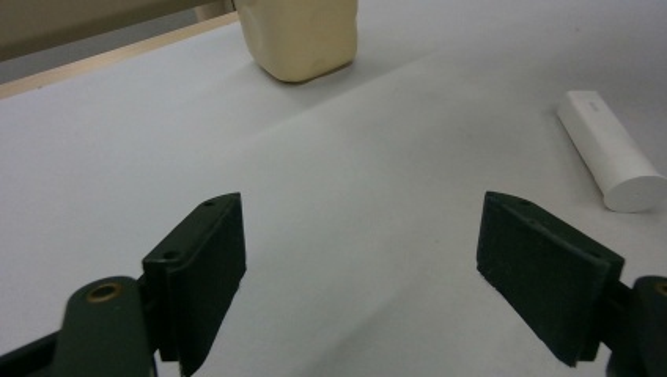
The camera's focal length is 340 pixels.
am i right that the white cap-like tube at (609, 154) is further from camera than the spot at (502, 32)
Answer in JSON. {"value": false}
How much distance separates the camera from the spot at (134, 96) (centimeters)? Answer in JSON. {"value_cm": 30.3}
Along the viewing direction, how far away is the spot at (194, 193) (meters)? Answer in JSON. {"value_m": 0.215}
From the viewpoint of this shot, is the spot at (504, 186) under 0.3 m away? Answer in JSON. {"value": true}
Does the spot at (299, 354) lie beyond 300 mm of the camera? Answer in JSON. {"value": false}
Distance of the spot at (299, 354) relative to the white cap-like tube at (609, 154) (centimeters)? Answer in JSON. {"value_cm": 19.1}
